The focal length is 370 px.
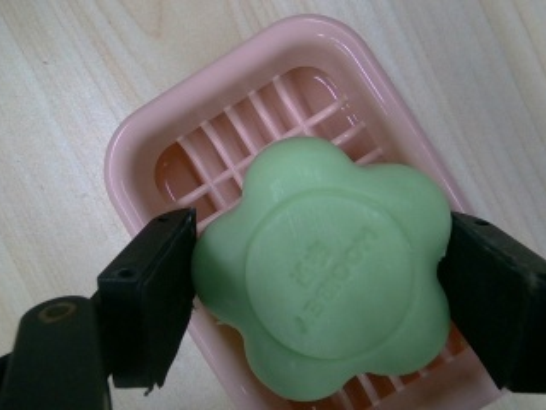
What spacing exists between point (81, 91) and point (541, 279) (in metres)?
0.152

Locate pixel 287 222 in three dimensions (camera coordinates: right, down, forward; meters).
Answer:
(0.003, 0.004, 0.083)

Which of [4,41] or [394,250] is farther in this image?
[4,41]

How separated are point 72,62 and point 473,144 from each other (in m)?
0.150

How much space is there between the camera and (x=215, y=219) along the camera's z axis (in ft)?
0.256

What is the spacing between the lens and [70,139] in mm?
140

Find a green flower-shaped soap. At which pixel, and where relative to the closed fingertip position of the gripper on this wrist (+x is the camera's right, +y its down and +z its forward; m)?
[328,274], offset (0.002, 0.007, -0.030)

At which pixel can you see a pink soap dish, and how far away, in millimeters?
(174, 135), 110 millimeters

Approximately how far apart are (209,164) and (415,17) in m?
0.089

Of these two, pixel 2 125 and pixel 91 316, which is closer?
pixel 91 316

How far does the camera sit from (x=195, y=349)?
5.41 inches

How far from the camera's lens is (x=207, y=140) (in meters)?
0.119

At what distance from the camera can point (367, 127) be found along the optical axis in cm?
10.7

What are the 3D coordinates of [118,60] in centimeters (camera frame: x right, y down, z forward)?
(-5.7, -5.4, 13.8)

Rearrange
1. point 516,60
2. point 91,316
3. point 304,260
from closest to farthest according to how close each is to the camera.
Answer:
1. point 91,316
2. point 304,260
3. point 516,60

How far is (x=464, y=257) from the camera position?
8.1 centimetres

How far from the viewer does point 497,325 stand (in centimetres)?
7.0

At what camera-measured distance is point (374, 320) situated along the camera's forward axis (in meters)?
0.082
